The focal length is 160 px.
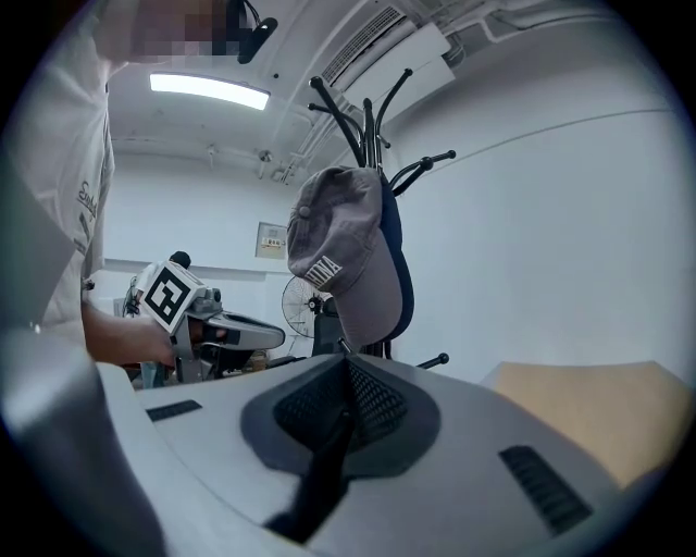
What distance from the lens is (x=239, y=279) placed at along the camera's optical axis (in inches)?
82.81

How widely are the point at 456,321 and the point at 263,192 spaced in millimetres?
3082

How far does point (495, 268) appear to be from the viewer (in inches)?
31.56

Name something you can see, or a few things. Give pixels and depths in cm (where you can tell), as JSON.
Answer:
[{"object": "cap", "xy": [349, 261], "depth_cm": 19.2}, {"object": "black strap", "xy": [319, 470]}]

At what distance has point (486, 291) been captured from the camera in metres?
0.832

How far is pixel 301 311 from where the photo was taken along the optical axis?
6.344 ft

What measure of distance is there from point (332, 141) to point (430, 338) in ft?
8.679

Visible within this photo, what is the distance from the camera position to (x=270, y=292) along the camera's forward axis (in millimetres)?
2376

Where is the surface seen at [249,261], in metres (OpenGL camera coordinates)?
(-1.458, 0.194, -2.190)

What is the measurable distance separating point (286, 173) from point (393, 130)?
1.784 meters

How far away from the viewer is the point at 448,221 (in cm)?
106.5

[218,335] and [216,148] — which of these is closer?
[218,335]

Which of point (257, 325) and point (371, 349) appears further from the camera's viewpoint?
point (371, 349)

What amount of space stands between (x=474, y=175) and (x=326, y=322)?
1633 millimetres

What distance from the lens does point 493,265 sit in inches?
31.97

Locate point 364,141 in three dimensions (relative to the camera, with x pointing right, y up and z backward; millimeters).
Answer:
(37, 311, -322)

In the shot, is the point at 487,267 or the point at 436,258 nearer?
the point at 487,267

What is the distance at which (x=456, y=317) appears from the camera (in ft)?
3.171
